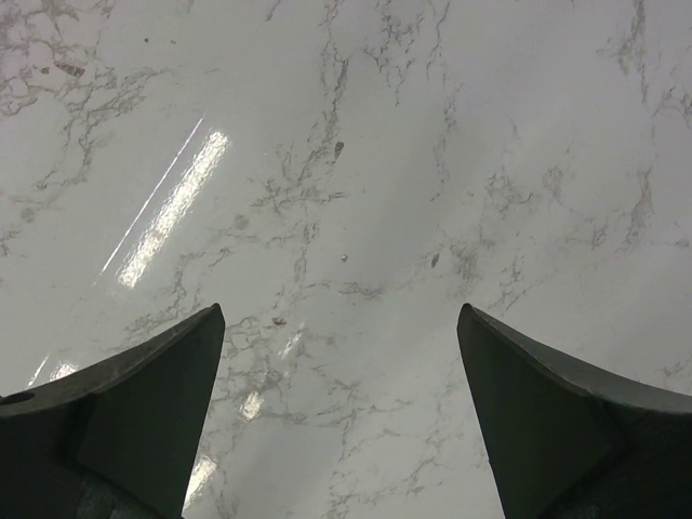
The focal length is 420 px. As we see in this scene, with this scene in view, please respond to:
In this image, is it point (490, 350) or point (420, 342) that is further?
point (420, 342)

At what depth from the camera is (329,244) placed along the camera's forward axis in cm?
37.6

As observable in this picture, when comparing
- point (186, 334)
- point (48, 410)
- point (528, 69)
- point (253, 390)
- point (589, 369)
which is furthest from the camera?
point (253, 390)

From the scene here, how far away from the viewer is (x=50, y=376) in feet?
1.318

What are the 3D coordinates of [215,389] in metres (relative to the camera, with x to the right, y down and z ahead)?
(-0.122, 0.123, 0.400)

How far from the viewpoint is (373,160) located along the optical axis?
14.31 inches

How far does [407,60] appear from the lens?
350 mm

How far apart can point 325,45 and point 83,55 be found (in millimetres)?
206

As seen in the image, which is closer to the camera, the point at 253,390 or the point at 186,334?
the point at 186,334

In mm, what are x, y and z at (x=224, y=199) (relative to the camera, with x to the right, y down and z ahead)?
(-105, -54, 371)

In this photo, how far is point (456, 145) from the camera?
1.181 ft

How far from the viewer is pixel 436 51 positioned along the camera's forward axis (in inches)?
13.72

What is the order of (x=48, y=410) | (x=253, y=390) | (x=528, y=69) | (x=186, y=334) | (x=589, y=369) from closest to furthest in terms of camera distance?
1. (x=48, y=410)
2. (x=589, y=369)
3. (x=186, y=334)
4. (x=528, y=69)
5. (x=253, y=390)

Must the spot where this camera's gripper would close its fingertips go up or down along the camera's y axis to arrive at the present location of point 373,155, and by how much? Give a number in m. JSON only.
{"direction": "up", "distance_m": 0.111}

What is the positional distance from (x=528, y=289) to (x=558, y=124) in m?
0.143

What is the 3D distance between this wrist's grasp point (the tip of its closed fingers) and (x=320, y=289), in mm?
234

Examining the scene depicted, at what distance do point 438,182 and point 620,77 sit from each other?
172mm

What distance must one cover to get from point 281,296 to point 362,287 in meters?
0.074

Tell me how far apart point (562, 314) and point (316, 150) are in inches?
10.42

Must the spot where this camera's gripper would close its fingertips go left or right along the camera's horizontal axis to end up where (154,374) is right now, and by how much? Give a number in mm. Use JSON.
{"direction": "left", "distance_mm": 42}

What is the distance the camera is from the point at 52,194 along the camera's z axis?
374 mm

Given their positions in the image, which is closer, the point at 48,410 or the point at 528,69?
the point at 48,410

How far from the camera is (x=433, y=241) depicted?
0.373m

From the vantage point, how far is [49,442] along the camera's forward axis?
6.3cm

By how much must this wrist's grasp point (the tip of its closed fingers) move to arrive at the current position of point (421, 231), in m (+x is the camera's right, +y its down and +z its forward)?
(0.070, -0.046, 0.223)

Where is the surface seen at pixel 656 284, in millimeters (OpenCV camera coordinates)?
(280, 22, 374)

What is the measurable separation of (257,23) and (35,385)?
1.293 ft
